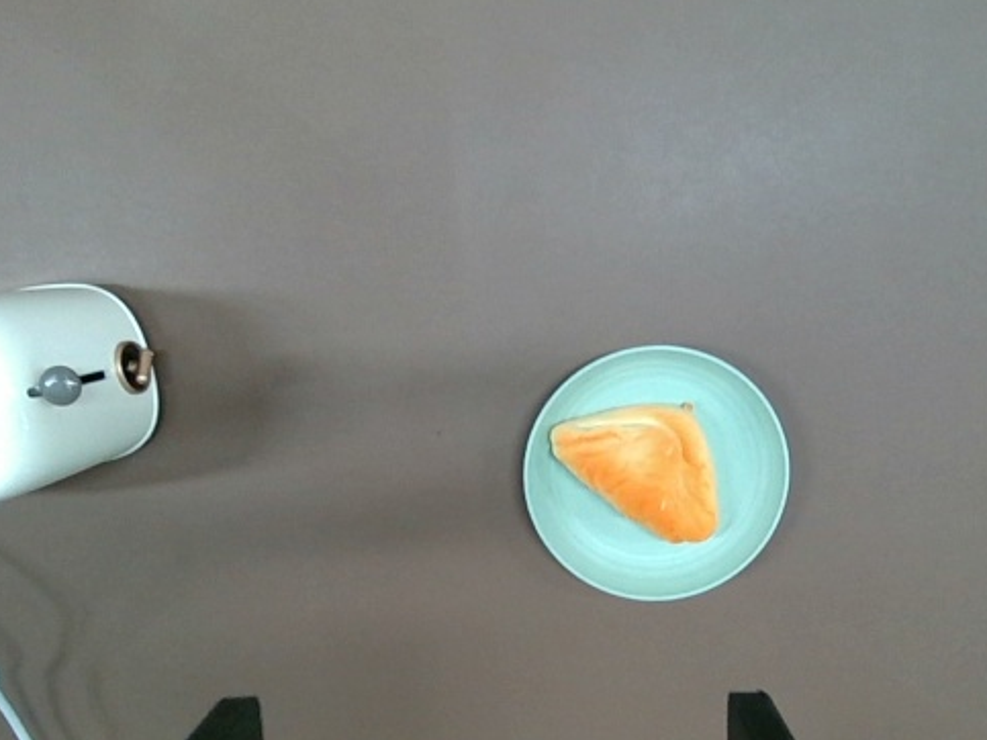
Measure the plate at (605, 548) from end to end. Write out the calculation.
Real size ≈ 20.2 cm
Opposite edges: (524, 473), (789, 473)
Apparent size = 789 - 524 = 265 px
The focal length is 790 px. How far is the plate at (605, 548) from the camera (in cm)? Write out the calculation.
Depth = focal length * real size / apparent size = 790 * 20.2 / 265 = 60.2 cm
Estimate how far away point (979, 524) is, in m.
0.615
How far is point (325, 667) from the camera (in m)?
0.660
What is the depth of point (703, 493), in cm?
59.2
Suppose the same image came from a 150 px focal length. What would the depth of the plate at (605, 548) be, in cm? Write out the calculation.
Depth = focal length * real size / apparent size = 150 * 20.2 / 265 = 11.4 cm
